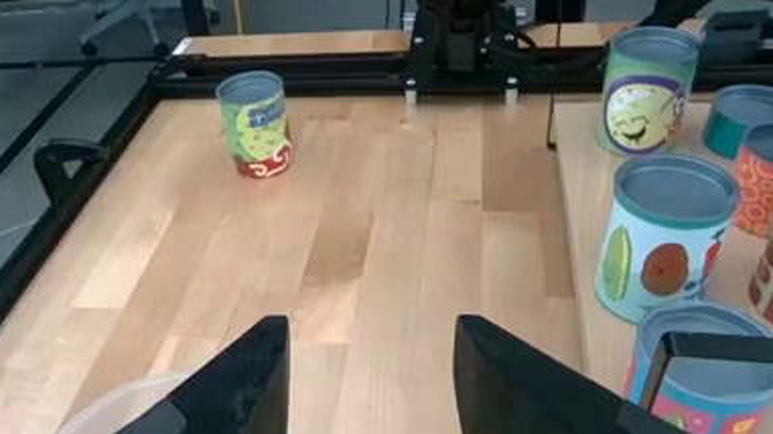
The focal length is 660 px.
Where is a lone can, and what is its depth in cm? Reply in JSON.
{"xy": [252, 124], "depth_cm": 61.5}
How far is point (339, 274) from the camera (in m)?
0.54
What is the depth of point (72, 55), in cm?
307.7
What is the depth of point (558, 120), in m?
0.59
